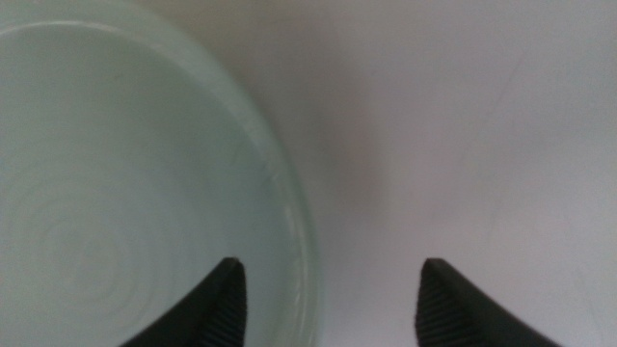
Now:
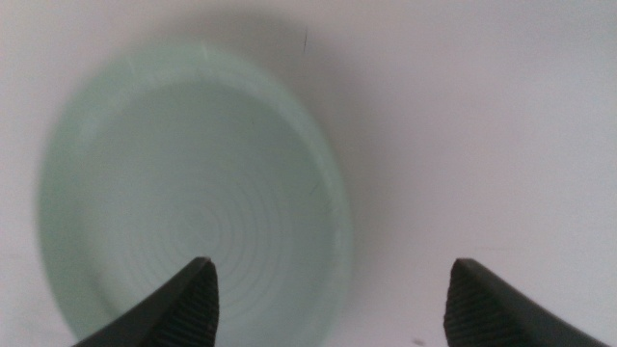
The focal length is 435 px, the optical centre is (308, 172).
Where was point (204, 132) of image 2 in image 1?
out of view
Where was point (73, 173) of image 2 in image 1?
out of view
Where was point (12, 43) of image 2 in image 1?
out of view
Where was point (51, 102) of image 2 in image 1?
out of view
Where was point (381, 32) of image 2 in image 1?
out of view
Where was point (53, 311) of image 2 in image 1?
out of view
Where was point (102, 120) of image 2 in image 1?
out of view
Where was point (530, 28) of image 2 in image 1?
out of view
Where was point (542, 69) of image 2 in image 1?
out of view
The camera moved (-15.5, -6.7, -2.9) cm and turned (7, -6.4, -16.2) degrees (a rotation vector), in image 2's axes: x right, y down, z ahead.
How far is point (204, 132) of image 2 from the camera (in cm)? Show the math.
Same point in image 1: out of view, so can't triangulate
Depth by eye ≈ 24.8 cm
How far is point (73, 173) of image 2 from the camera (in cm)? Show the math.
Same point in image 1: out of view, so can't triangulate
Depth by eye ≈ 28.3 cm
